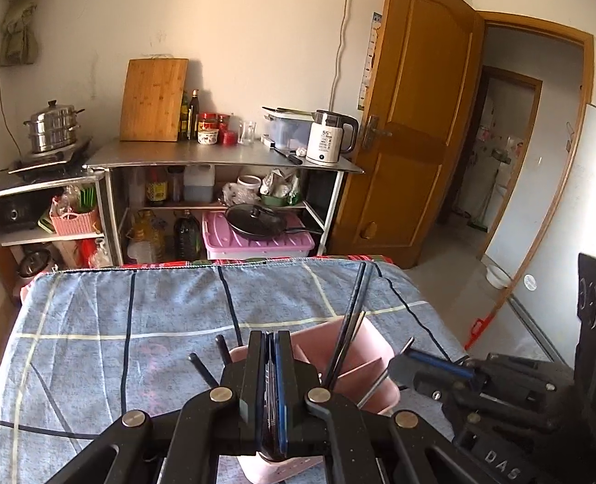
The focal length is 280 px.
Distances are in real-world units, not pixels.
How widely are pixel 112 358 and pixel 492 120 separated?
13.139 ft

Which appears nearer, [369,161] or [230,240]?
[230,240]

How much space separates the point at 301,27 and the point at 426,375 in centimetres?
165.1

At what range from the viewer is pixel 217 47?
114.6 centimetres

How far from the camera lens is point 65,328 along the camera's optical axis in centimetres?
30.4

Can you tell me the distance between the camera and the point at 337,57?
1374 mm

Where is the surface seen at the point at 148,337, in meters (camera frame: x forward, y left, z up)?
(0.341, 0.209, -0.133)

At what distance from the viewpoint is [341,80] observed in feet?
4.789

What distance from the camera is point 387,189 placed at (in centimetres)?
154.2

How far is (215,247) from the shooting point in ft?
4.081

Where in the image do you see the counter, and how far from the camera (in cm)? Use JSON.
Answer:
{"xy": [218, 153], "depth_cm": 114.4}

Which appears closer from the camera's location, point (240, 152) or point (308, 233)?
point (240, 152)

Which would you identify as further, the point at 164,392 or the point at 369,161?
the point at 369,161

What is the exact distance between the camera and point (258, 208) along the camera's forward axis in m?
1.330

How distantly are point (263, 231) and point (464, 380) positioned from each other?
1.209 metres

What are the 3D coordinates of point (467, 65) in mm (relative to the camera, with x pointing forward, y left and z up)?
(1231, -1044, 1082)

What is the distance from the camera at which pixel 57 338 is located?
28.4 centimetres

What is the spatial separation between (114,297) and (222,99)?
1.251 metres
